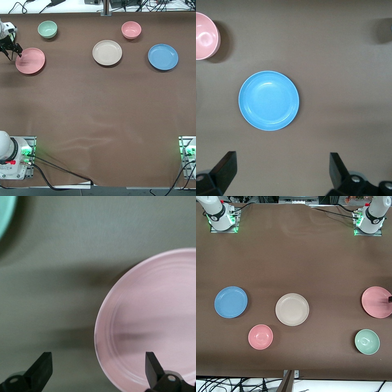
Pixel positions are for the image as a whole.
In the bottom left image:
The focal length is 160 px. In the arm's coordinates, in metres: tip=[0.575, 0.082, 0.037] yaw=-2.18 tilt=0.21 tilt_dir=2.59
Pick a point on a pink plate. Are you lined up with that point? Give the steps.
Pink plate: pixel (173, 318)
Spot straight below the gripper: (100, 342)
Gap right in the image ~ 0.090 m
Gap up in the image ~ 0.023 m
Image right, in the arm's axes = (cos(yaw), sin(yaw)) = (cos(-2.18), sin(-2.18)) = (-0.572, -0.820)
Image up, in the arm's axes = (-sin(yaw), cos(yaw)) = (0.820, -0.572)
Move = gap right * image right + gap up * image up = 0.090 * (-0.572, -0.820) + 0.023 * (0.820, -0.572) = (-0.033, -0.087) m
New position = tip + move = (0.575, 0.082) + (-0.033, -0.087) = (0.542, -0.005) m
Distance to move = sqrt((-0.033)**2 + (-0.087)**2) = 0.093 m
Lined up (within 0.02 m)? 0.093 >= 0.02, so no
